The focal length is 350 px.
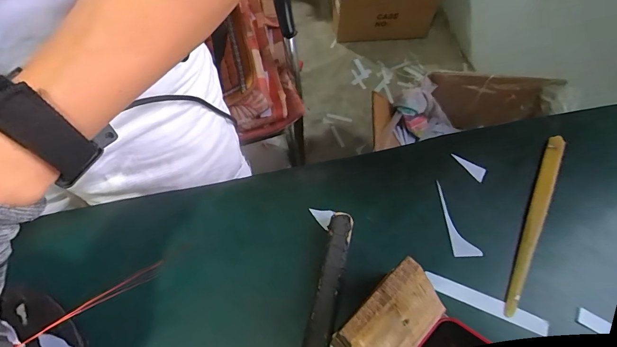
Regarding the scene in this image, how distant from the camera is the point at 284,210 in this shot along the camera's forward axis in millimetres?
357

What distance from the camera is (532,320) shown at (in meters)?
0.315

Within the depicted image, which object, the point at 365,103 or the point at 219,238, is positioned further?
the point at 365,103

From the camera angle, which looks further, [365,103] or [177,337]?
[365,103]

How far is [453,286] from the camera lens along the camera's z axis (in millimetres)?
328

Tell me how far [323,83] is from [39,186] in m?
1.258

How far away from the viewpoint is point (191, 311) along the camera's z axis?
0.312 metres

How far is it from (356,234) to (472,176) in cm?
15.0

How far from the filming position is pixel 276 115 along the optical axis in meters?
0.706

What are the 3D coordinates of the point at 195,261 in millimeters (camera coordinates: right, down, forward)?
(-105, 82, 328)

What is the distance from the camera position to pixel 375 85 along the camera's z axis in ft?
4.258

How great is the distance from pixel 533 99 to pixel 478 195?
0.635 m

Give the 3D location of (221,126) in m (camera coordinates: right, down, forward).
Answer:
(-0.100, -0.053, 0.403)

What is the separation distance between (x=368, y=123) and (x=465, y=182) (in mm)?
896

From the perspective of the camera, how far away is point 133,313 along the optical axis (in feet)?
1.009

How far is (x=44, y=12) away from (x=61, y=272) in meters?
0.232

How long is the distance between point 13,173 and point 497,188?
0.399 meters

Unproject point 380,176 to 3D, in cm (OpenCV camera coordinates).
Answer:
(7.9, 0.3, 38.7)

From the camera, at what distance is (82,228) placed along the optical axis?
34.2 cm

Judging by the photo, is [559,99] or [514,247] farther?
[559,99]

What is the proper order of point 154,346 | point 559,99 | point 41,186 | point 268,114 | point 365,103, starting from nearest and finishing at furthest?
point 41,186 < point 154,346 < point 268,114 < point 559,99 < point 365,103

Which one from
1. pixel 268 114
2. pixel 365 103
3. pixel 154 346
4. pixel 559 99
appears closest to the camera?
pixel 154 346

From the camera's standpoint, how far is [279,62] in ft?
2.468
